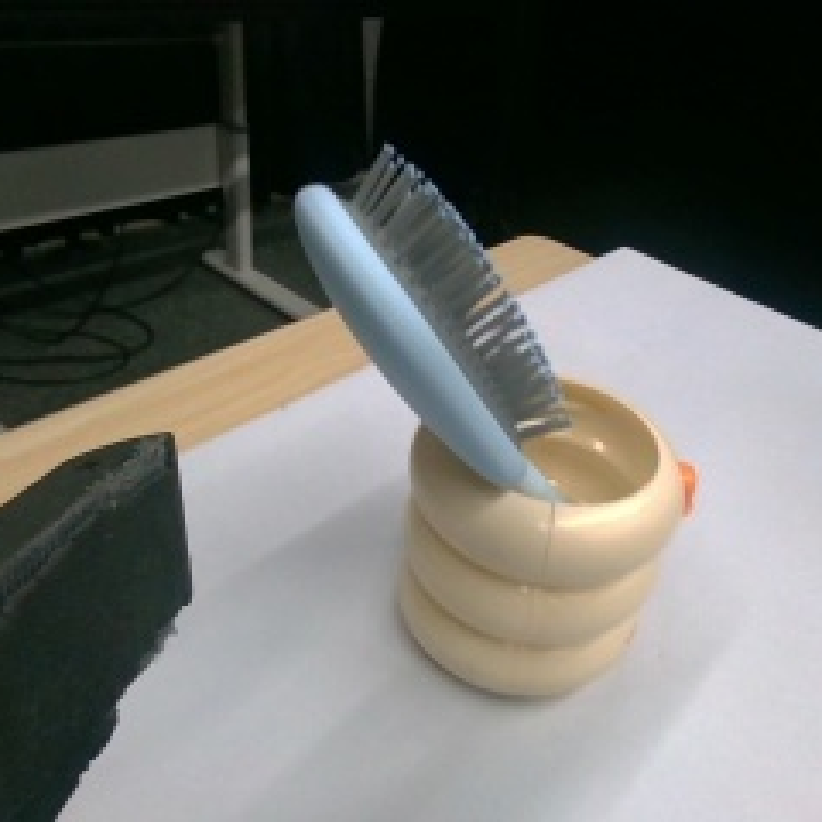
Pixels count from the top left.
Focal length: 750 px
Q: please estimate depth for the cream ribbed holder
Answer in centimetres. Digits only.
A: 24.9
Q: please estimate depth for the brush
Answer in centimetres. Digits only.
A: 18.2
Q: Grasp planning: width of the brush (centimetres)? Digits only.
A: 3.8
